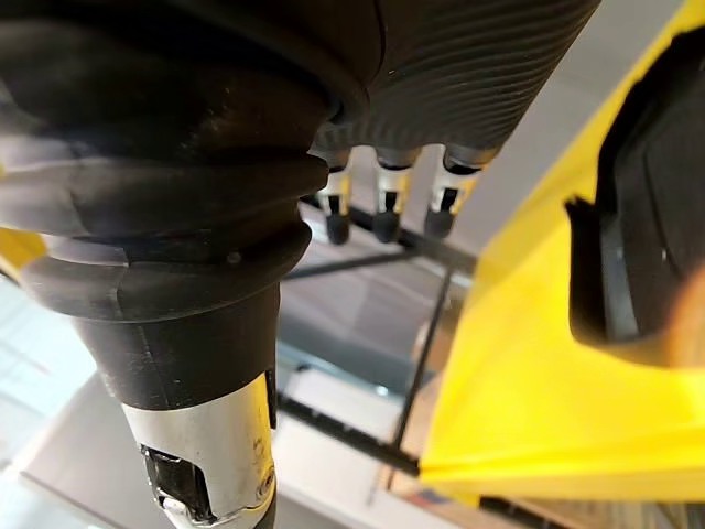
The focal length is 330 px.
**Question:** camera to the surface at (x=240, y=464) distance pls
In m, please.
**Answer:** roughly 0.083 m

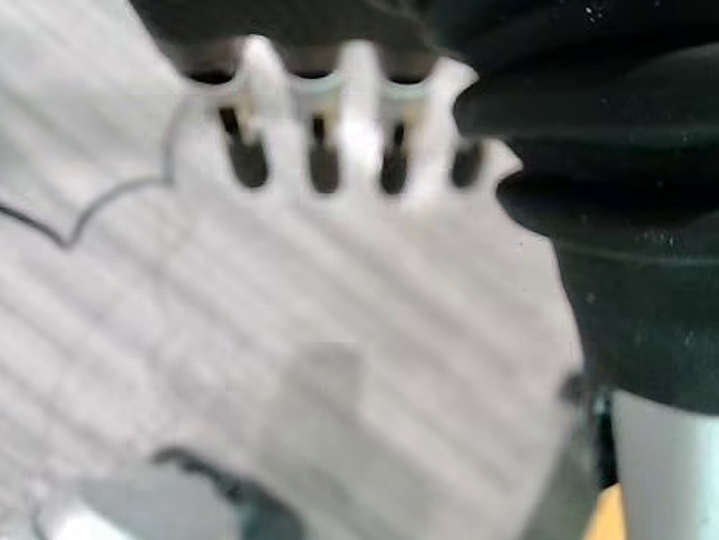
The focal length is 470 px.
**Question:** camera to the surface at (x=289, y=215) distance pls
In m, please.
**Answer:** roughly 0.588 m

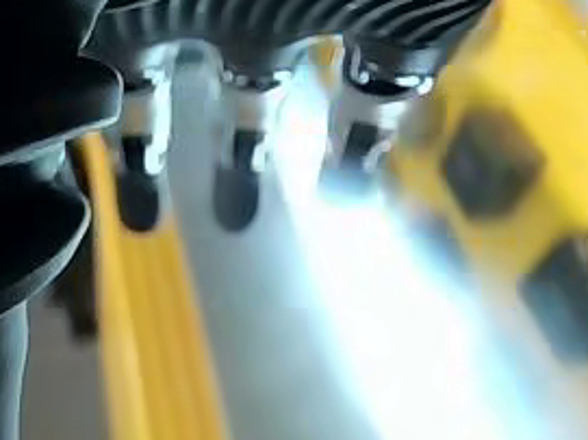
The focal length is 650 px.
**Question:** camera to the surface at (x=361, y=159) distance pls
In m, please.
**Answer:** roughly 0.169 m

